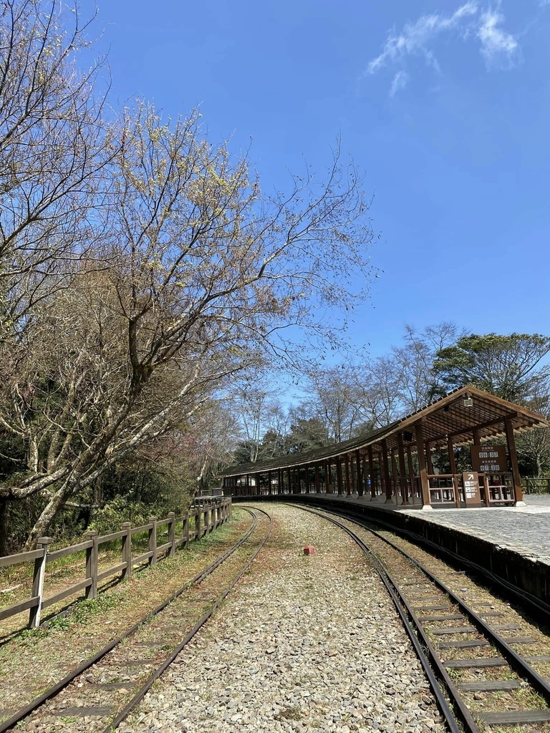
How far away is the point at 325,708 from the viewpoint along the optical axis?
389cm

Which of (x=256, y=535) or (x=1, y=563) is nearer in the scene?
(x=1, y=563)

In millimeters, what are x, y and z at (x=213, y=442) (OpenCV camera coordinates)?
(-4001, 4983, 32000)

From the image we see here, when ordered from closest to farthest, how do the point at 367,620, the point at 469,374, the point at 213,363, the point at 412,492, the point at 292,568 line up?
the point at 367,620, the point at 292,568, the point at 213,363, the point at 412,492, the point at 469,374

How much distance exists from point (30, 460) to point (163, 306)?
18.7ft

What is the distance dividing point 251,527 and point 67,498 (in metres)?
9.61

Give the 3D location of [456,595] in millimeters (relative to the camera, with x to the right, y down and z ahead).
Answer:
(2643, 3331, 7129)

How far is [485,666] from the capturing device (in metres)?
4.59

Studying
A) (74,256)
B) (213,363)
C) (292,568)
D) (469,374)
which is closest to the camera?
(74,256)

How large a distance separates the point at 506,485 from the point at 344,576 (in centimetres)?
1086

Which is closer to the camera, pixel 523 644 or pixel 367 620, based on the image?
pixel 523 644

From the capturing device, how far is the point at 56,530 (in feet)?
44.9

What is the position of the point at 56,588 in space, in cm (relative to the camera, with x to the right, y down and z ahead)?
(-385, 391, 861)

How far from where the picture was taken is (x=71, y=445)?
46.7 feet

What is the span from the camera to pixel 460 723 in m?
3.56

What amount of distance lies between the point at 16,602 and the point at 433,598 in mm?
6498

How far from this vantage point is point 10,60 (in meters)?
6.06

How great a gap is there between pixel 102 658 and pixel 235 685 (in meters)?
1.59

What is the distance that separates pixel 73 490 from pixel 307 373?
5389mm

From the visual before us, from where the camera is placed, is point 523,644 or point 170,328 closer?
point 523,644

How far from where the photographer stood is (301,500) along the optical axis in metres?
36.0

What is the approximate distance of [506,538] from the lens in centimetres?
886

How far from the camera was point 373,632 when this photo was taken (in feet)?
18.7
